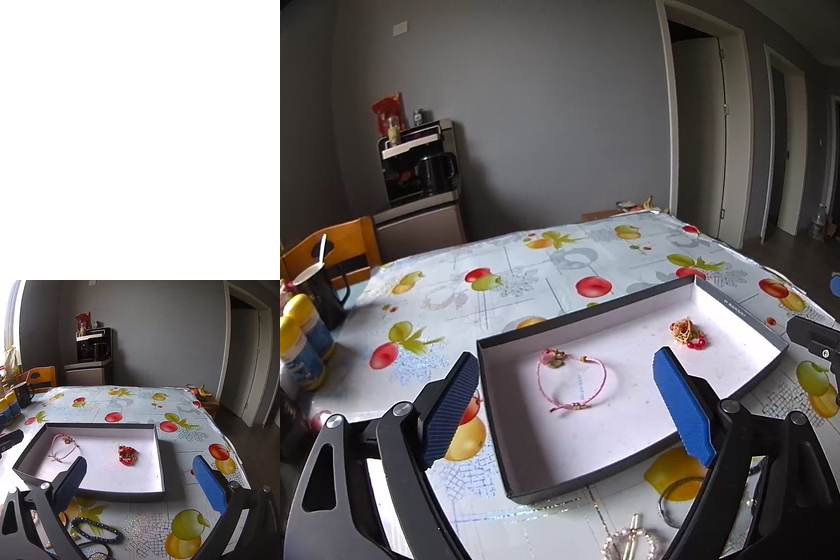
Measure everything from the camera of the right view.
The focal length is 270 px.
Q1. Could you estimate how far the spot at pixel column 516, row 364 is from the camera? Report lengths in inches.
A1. about 11.1 inches

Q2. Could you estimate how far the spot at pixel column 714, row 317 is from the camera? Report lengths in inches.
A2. about 12.0 inches

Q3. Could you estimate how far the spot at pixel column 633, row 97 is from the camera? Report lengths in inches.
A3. about 49.1 inches

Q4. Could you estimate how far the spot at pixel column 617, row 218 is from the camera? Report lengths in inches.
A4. about 26.1 inches

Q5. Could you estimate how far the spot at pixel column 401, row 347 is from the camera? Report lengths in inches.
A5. about 12.7 inches

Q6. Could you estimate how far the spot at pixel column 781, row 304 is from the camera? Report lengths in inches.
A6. about 11.9 inches

